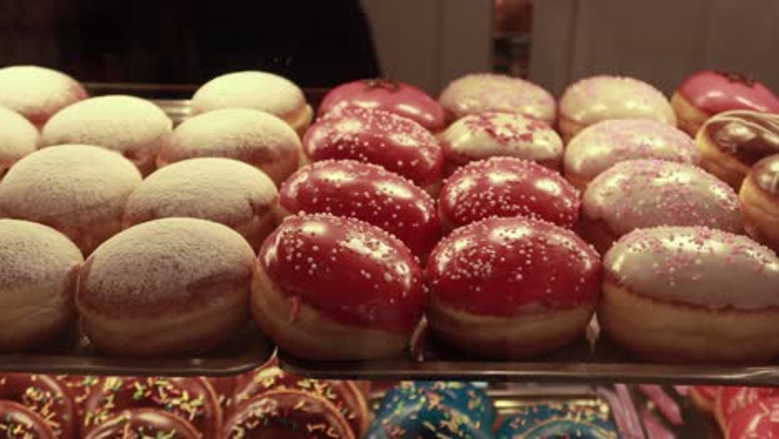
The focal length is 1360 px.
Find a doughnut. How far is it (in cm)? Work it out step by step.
Pixel: (165, 288)
Endpoints: (79, 311), (253, 263)
Apparent size = √((253 − 79)² + (311 − 263)²) = 180 px
Physical size ≈ 8.8 cm
Distance from the camera = focal length × physical size ÷ apparent size = 1360 × 8.8 ÷ 180 = 66.5 cm
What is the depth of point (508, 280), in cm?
66.0
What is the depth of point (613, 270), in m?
0.676
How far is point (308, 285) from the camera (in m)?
0.645
